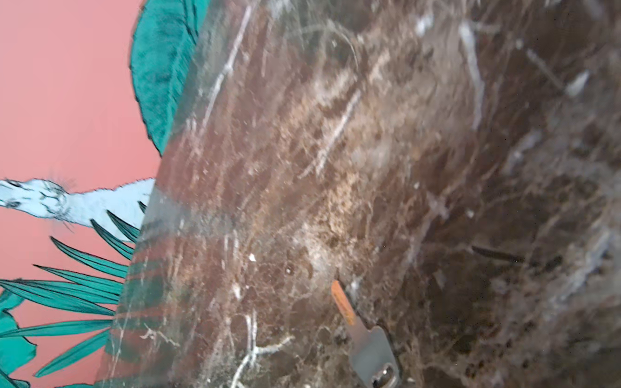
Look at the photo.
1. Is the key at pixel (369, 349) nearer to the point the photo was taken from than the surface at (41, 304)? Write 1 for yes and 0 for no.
1
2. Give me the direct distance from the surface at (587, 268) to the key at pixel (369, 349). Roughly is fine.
Roughly 8 centimetres.
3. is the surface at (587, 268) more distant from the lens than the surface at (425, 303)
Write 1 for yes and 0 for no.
0
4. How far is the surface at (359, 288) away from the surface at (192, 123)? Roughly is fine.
Roughly 33 centimetres.
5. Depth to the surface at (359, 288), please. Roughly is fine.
Roughly 14 centimetres.
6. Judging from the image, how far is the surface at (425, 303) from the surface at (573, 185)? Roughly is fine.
Roughly 6 centimetres.
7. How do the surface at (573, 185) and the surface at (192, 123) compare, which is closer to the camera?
The surface at (573, 185).
